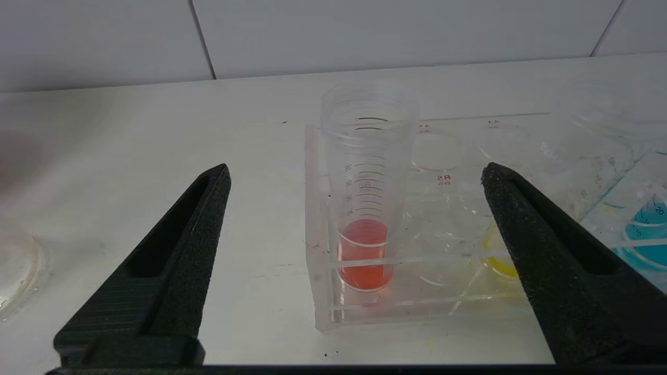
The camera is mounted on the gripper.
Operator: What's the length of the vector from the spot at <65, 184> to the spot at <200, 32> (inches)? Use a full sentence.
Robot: The straight-line distance between the spot at <65, 184> and the spot at <200, 32> is 7.0 in.
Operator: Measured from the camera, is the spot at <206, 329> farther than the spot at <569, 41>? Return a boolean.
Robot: false
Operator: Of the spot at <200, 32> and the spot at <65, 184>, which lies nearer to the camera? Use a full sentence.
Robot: Of the spot at <200, 32> and the spot at <65, 184>, nearest the camera position is the spot at <65, 184>.
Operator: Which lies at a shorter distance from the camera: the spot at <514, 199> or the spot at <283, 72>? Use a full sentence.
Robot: Of the spot at <283, 72> and the spot at <514, 199>, the one nearer the lens is the spot at <514, 199>.
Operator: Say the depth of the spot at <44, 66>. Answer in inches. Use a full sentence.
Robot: Along the camera's viewing axis, the spot at <44, 66> is 13.1 in out.
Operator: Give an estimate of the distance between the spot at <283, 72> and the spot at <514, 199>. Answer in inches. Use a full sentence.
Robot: The Euclidean distance from the spot at <283, 72> to the spot at <514, 199> measures 11.8 in.
